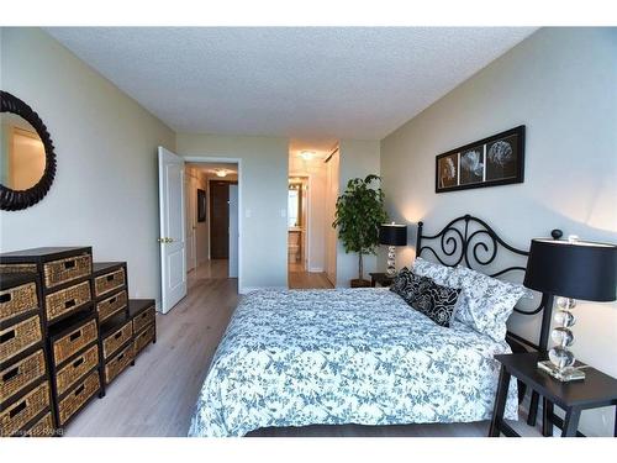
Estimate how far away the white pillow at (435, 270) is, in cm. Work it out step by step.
Edges: (411, 265), (457, 280)
Actual size ≈ 40.7 cm
Size in the image = √((457 − 411)² + (280 − 265)²) = 48 px
Focal length ≈ 290 px
Depth = focal length × actual size / size in the image = 290 × 40.7 / 48 = 245.9 cm
